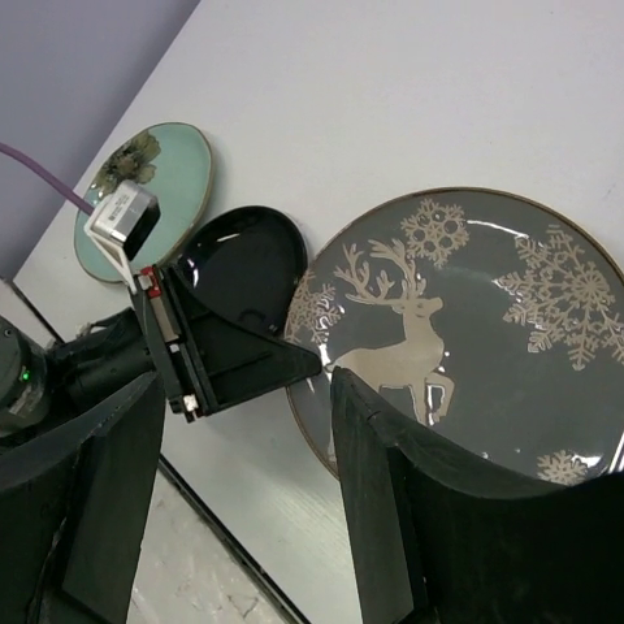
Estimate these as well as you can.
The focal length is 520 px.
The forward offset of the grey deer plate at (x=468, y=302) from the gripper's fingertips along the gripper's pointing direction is fourteen centimetres.
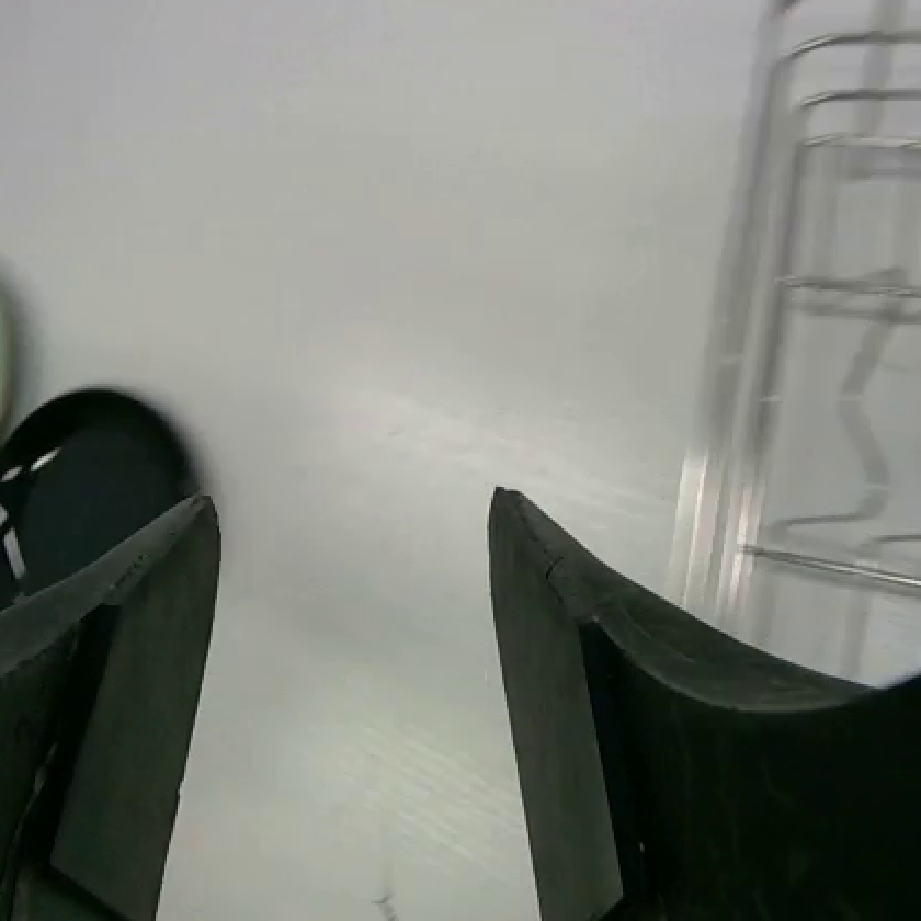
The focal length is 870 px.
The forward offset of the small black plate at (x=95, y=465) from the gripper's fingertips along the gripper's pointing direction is nineteen centimetres.
